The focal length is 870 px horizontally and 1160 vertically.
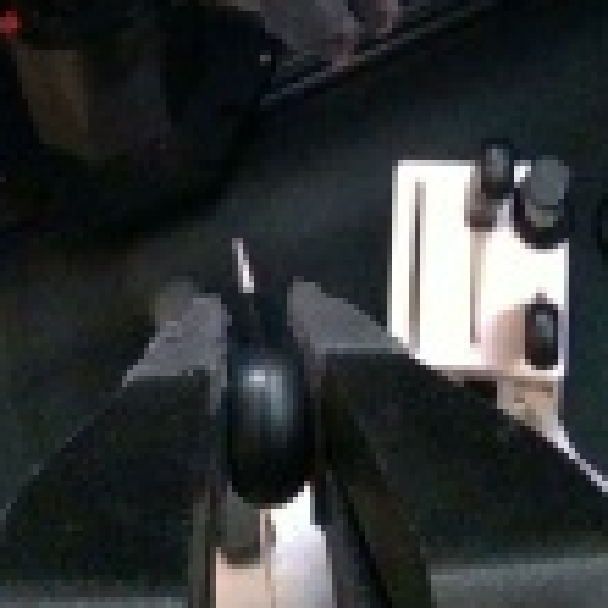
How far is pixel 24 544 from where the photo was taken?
7.9 centimetres

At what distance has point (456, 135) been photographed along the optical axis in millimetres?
573

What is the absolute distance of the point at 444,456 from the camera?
0.093m

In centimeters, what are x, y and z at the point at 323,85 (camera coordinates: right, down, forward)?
(1.2, -11.5, 60.7)

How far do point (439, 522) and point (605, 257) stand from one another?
1.493 feet

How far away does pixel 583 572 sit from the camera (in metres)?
0.077

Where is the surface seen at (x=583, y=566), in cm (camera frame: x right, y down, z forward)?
(2.4, 1.7, 7.8)

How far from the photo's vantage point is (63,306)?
22.55 inches

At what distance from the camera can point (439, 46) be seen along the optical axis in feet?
2.011

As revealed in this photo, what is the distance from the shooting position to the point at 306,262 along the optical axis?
54.1 cm

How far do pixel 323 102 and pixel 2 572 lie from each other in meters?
0.544

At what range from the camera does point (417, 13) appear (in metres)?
0.605

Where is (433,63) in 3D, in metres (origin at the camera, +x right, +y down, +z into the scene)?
(0.089, -0.126, 0.606)

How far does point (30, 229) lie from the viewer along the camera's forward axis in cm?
61.2
